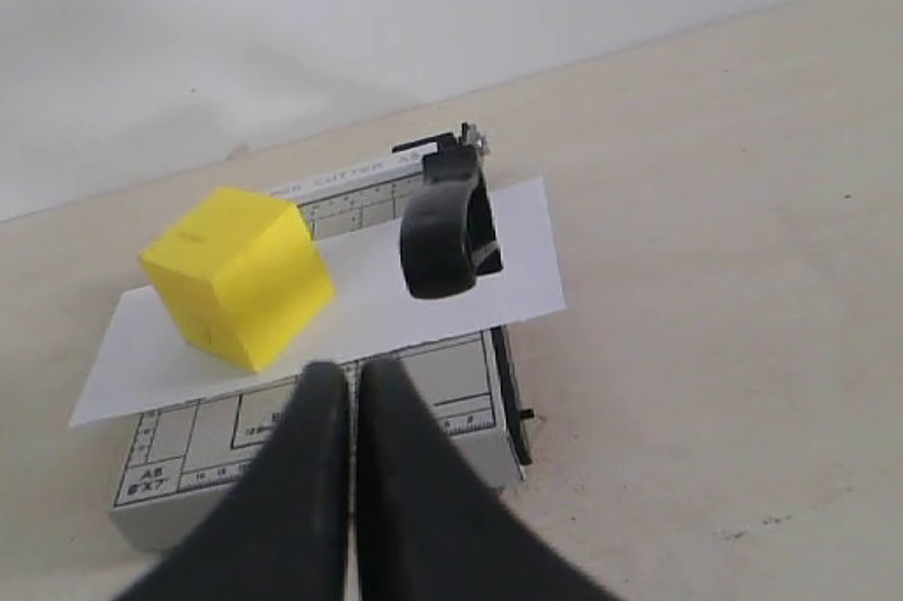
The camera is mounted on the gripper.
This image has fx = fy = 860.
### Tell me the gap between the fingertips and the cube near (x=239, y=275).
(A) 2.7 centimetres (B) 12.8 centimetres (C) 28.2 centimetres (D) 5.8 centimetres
(C)

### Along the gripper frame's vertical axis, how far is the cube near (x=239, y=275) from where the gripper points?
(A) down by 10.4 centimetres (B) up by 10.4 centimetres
(A)

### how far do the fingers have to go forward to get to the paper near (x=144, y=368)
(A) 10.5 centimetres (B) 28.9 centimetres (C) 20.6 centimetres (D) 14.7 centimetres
(B)

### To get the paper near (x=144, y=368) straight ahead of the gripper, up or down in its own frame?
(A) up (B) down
(B)

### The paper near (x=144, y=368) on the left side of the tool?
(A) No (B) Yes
(B)

